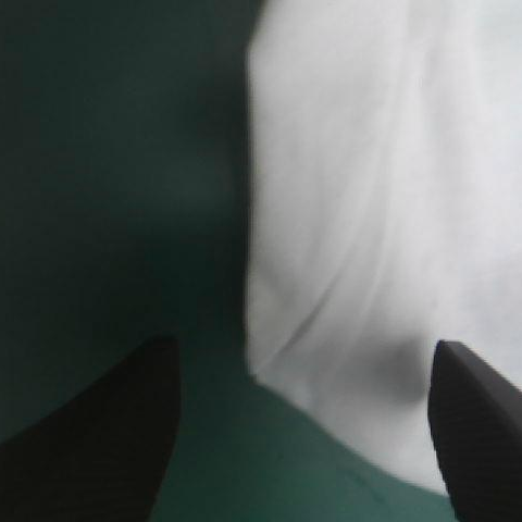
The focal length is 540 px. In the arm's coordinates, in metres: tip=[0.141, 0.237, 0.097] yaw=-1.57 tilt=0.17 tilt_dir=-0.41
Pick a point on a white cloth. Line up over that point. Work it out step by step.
White cloth: pixel (451, 149)
Spot straight below the gripper: (301, 351)
Error right in the picture ≈ 0.033 m
Error up in the picture ≈ 0.051 m
Picture right, in the arm's axes = (cos(yaw), sin(yaw)) = (cos(-1.57), sin(-1.57)) = (0.001, -1.000)
Picture up, in the arm's axes = (-sin(yaw), cos(yaw)) = (1.000, 0.001)
Move = error right * picture right + error up * picture up = 0.033 * (0.001, -1.000) + 0.051 * (1.000, 0.001) = (0.051, -0.033) m
Target = tip + move = (0.141, 0.237) + (0.051, -0.033) = (0.192, 0.204) m
Length of the move = sqrt(0.051^2 + (-0.033)^2) = 0.061 m
Lined up to begin with (within 0.02 m)? 0.061 >= 0.02, so no
